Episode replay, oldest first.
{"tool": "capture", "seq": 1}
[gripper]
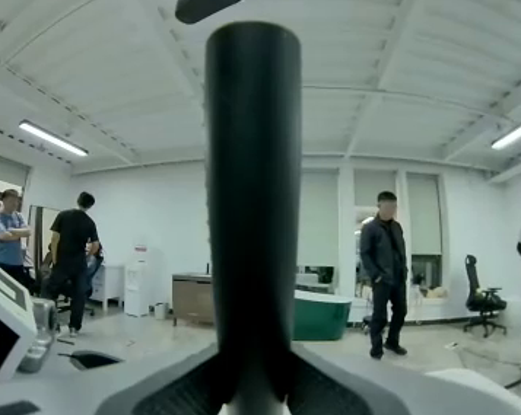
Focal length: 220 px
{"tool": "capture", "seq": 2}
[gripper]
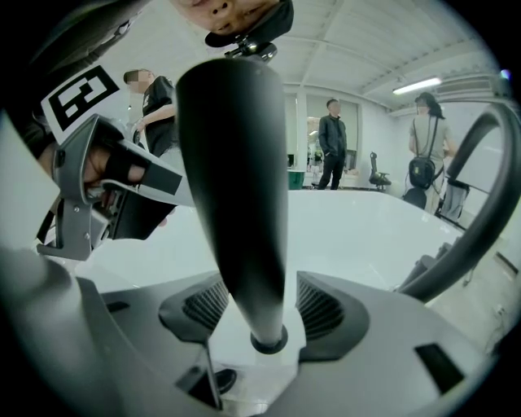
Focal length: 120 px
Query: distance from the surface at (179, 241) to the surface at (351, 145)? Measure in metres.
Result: 4.09m
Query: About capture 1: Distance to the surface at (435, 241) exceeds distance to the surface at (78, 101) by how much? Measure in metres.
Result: 0.87m
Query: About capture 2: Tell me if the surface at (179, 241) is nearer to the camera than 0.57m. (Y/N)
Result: N
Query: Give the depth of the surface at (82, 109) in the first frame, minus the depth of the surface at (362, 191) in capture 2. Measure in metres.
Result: 1.59m
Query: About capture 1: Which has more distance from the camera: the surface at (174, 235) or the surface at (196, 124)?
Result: the surface at (174, 235)
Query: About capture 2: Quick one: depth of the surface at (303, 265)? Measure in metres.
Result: 0.72m
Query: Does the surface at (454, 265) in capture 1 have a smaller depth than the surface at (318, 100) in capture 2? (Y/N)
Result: N
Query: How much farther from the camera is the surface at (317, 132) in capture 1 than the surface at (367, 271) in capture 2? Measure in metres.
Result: 2.44m
